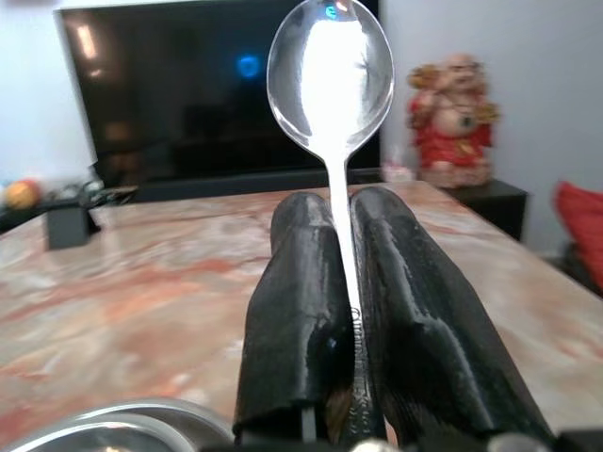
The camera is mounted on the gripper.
<question>Could you check if the spoon at (330,76) is closer to the camera than 2.4 inches? Write 1 for yes and 0 for no.</question>
<answer>0</answer>
<question>I need to know: is pixel (154,341) over 9.1 inches from the camera? Write 1 for yes and 0 for no.</question>
<answer>1</answer>
<question>Can you tell me which is farther away, pixel (21,394) or pixel (35,250)?</question>
<answer>pixel (35,250)</answer>
<question>What is the distance between pixel (21,394) and pixel (154,341), measured point to point? No need to be exact.</question>
<answer>4 inches</answer>
<question>is pixel (93,417) closer than 4 inches to the camera
Write 1 for yes and 0 for no.</question>
<answer>0</answer>
